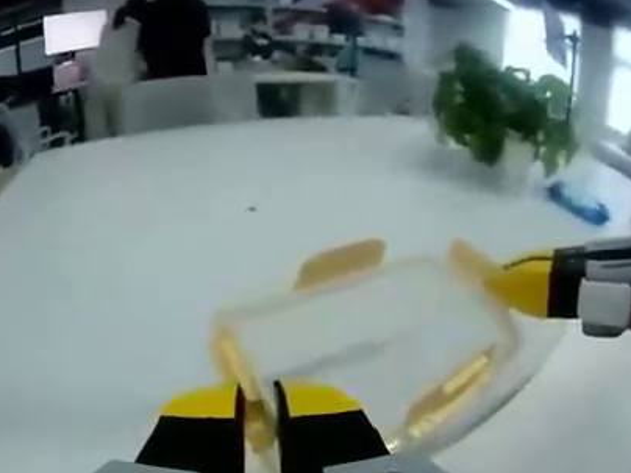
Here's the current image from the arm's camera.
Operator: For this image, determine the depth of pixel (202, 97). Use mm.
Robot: I'd say 888 millimetres.
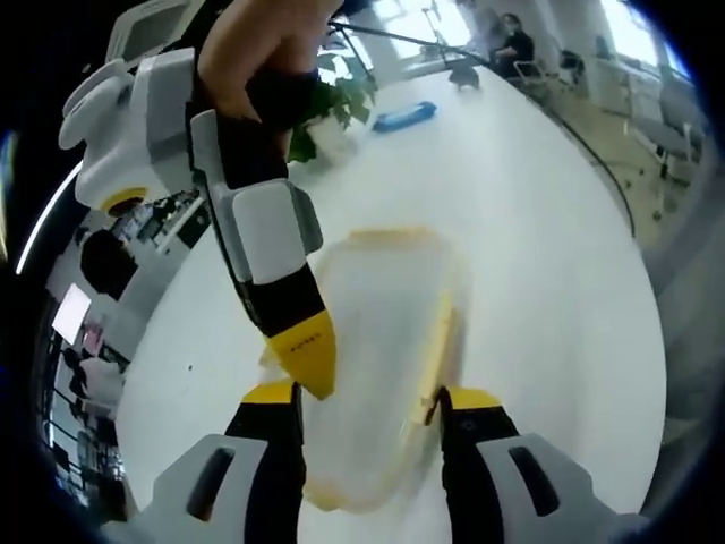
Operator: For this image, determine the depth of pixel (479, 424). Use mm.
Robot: I'd say 66 millimetres.
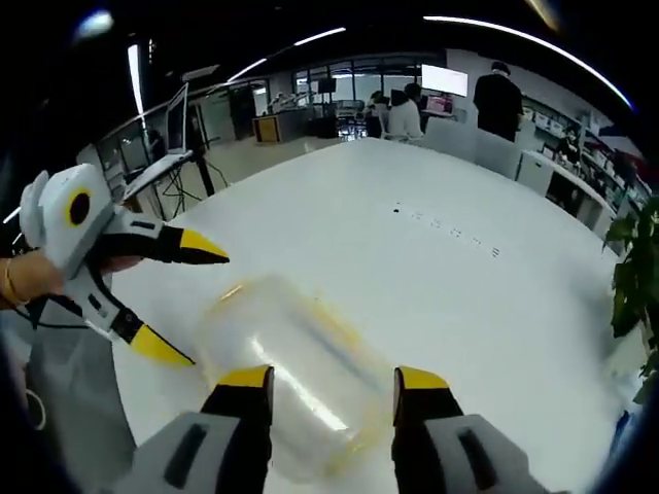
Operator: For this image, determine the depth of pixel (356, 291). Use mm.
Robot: I'd say 272 millimetres.
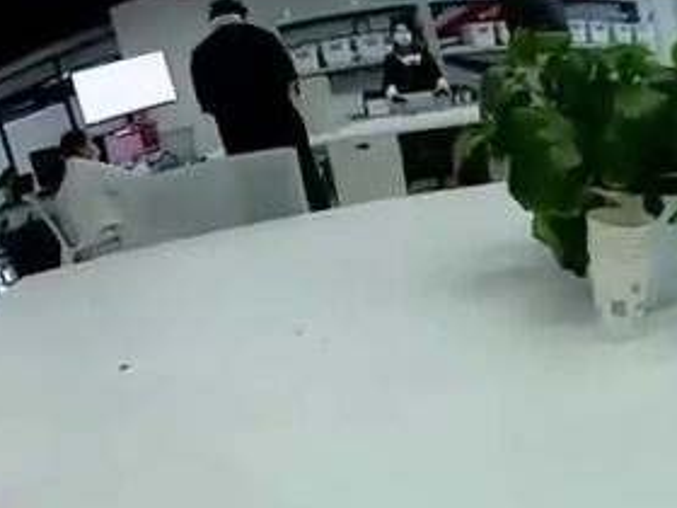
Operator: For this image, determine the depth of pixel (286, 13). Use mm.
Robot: I'd say 3895 millimetres.
